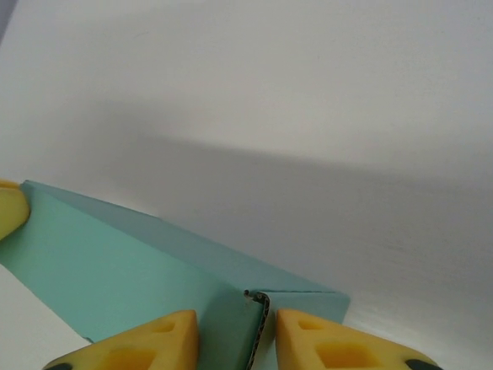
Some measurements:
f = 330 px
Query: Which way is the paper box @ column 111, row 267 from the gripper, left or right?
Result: left
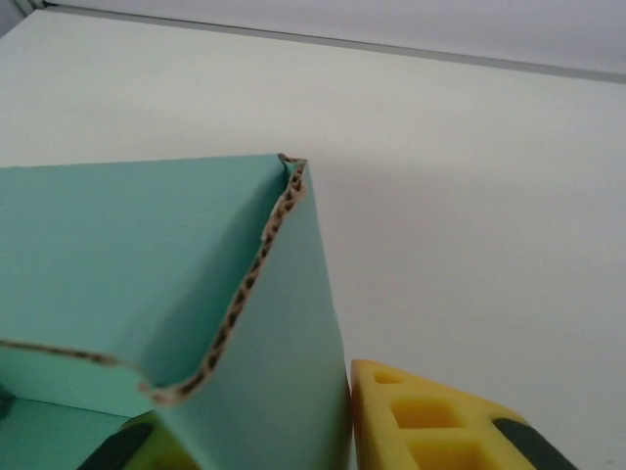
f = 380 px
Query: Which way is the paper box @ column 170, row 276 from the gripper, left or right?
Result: left
